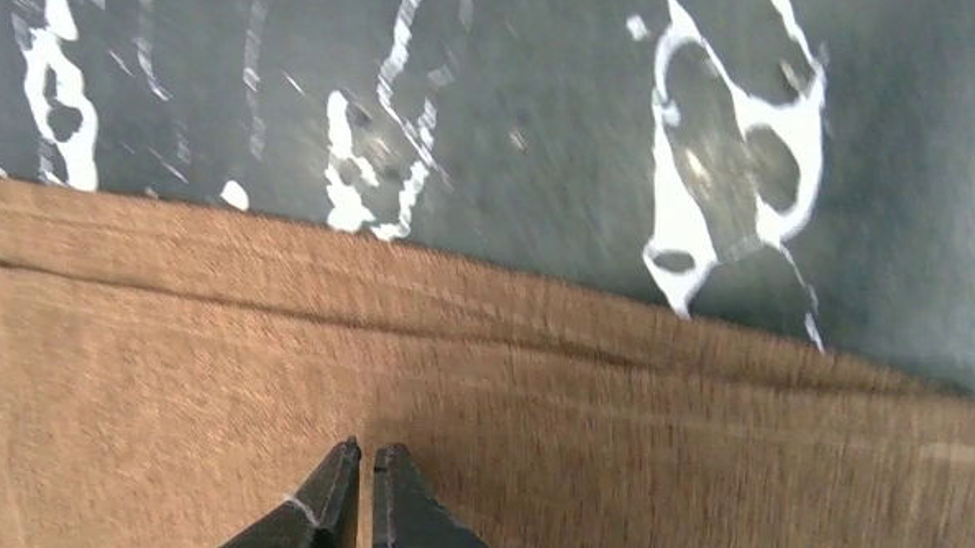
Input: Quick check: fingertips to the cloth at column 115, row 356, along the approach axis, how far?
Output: 1.9 in more.
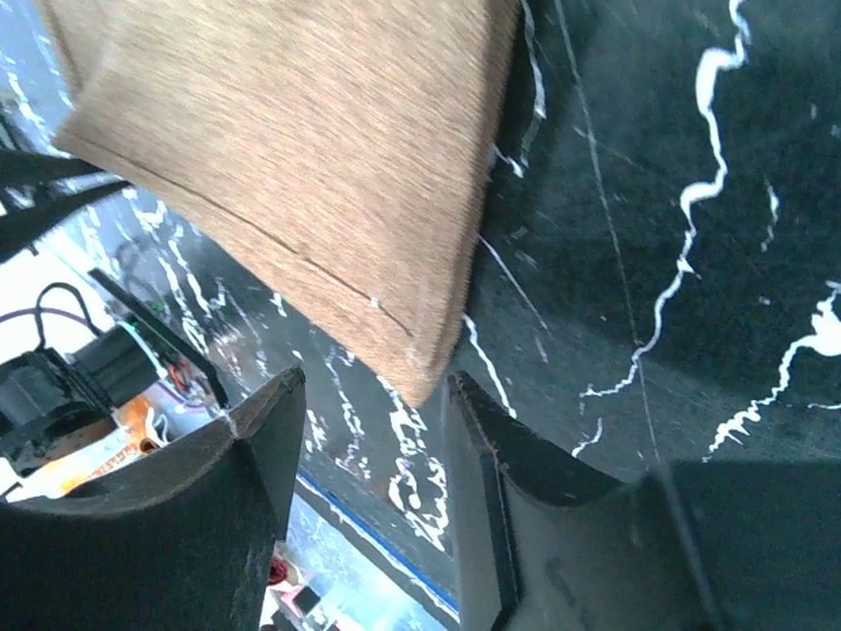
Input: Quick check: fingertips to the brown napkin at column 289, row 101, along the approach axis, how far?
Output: 2.9 in more.
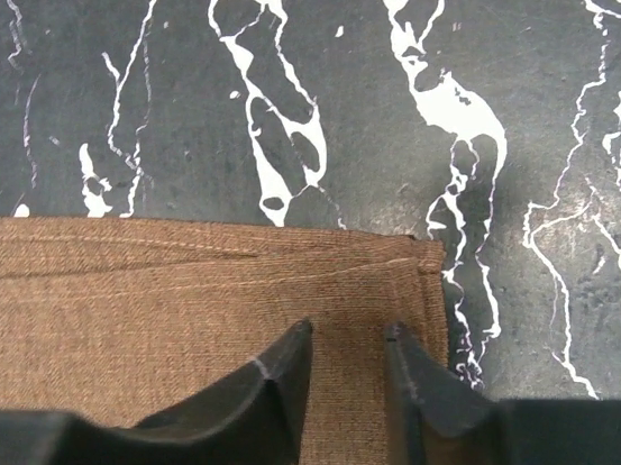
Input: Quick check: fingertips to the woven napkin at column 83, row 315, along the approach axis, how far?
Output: 0.7 in more.
